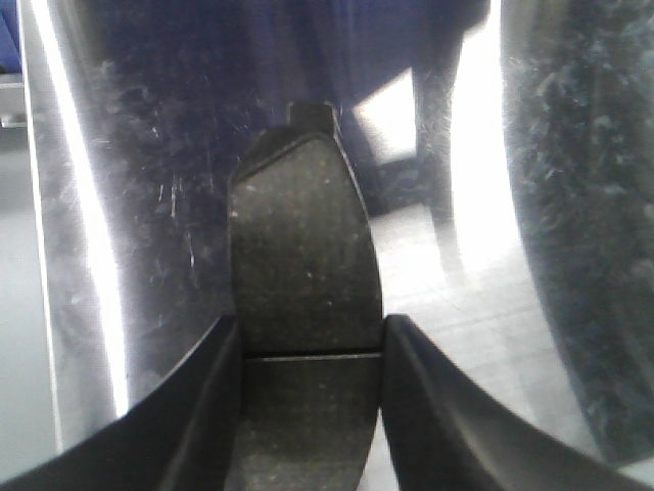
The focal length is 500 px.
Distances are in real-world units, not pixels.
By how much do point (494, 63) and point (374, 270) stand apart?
0.260m

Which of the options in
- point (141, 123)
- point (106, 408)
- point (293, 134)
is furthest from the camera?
point (141, 123)

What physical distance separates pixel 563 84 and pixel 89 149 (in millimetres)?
286

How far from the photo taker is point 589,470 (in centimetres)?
6.2

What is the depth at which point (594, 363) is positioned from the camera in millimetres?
264

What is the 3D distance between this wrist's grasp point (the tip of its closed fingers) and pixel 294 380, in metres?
0.009

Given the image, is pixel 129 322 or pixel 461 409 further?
pixel 129 322

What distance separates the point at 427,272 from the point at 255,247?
18.0 cm

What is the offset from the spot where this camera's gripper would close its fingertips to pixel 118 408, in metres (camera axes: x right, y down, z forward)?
(-0.088, 0.053, 0.110)

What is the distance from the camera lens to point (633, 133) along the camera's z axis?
0.318 m

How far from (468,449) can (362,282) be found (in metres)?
0.048

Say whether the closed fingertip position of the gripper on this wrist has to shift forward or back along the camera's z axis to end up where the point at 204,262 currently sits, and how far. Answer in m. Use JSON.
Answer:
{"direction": "forward", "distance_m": 0.137}

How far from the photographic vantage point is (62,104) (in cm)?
27.7

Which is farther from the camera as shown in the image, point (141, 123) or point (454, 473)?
point (141, 123)

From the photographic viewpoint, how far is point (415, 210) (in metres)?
0.281

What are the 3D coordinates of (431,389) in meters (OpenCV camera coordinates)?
(0.020, 0.027, 0.085)

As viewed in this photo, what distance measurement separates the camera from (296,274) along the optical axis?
109mm

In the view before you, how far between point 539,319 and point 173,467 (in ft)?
0.809

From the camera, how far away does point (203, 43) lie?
30.3 cm

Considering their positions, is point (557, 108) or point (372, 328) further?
point (557, 108)

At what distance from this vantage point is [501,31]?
33.3cm

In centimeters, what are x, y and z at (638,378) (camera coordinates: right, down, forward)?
(16.7, 8.0, 26.4)

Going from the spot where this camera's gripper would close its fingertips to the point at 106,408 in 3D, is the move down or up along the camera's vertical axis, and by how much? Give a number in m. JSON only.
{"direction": "down", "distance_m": 0.052}

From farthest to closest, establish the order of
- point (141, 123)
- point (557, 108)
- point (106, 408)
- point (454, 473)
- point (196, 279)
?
1. point (557, 108)
2. point (141, 123)
3. point (196, 279)
4. point (106, 408)
5. point (454, 473)

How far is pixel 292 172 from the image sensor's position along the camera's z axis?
106mm

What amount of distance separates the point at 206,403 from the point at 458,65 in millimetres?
290

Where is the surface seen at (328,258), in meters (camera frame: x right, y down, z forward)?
(0.003, 0.007, 0.109)
